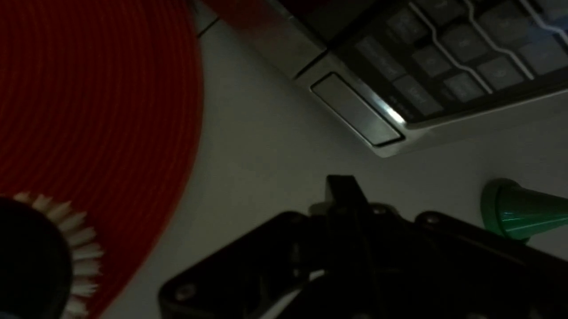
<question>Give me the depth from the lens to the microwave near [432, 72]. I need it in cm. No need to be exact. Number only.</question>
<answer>16</answer>
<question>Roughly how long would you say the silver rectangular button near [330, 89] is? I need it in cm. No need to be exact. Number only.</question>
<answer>6</answer>
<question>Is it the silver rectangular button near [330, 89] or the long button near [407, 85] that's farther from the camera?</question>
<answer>silver rectangular button</answer>
